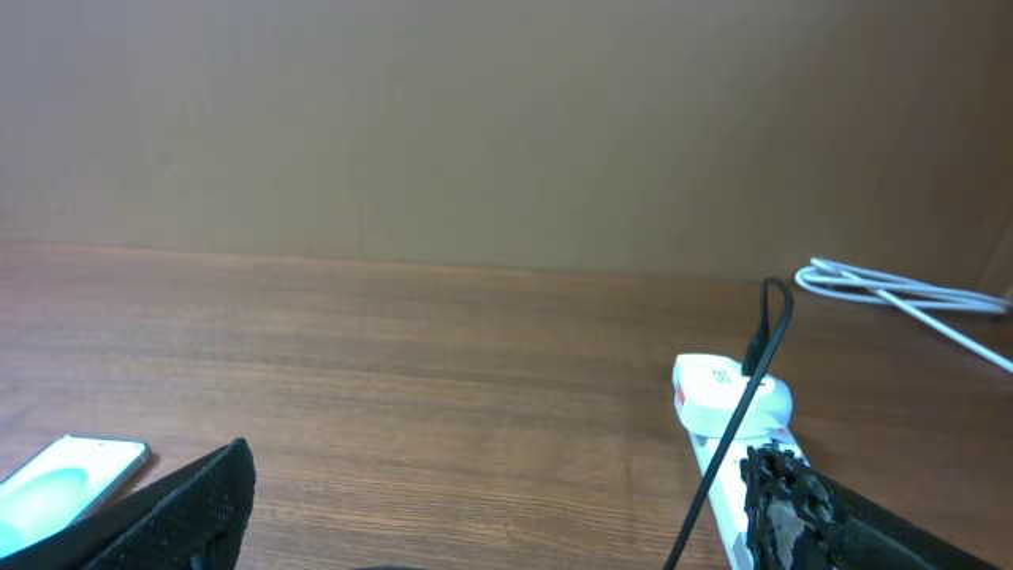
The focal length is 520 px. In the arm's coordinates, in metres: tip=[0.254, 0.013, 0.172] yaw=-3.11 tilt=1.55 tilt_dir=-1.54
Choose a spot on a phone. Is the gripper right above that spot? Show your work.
Phone: pixel (83, 467)
Spot straight below the gripper: below the picture
Error right in the picture ≈ -0.262 m
Error up in the picture ≈ 0.167 m
Picture right, in the arm's axes = (cos(yaw), sin(yaw)) = (cos(-3.11), sin(-3.11)) = (-1.000, -0.032)
Picture up, in the arm's axes = (-sin(yaw), cos(yaw)) = (0.032, -1.000)
Move = error right · picture right + error up · picture up = -0.262 · (-1.000, -0.032) + 0.167 · (0.032, -1.000) = (0.267, -0.159) m
New position = tip + move = (0.254, 0.013) + (0.267, -0.159) = (0.521, -0.146) m
Length of the move = √(0.267² + (-0.159)²) = 0.311 m
Lined up (within 0.02 m)? 0.311 ≥ 0.02, so no
